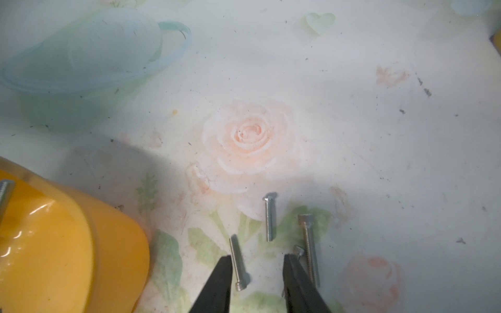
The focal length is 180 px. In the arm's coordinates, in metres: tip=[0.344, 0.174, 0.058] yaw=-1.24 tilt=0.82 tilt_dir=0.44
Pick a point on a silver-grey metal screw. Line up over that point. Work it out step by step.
Silver-grey metal screw: pixel (240, 285)
Going straight down, the gripper lands at: (261, 252)
Offset right in the image ≈ -0.016 m
Offset up in the image ≈ -0.021 m
Image right, in the arm's axes = (cos(yaw), sin(yaw)) = (cos(-1.24), sin(-1.24)) = (0.325, -0.946)
Image up, in the arm's axes = (-sin(yaw), cos(yaw)) = (0.946, 0.325)
Move = offset right × image right + offset up × image up = -0.016 × (0.325, -0.946) + (-0.021) × (0.946, 0.325) = (-0.025, 0.008) m
Goal = tip + move = (0.344, 0.174) + (-0.025, 0.008) = (0.319, 0.182) m
Length of the move = √((-0.025)² + 0.008²) = 0.026 m
Lined up to begin with (within 0.02 m)? 0.026 ≥ 0.02, so no
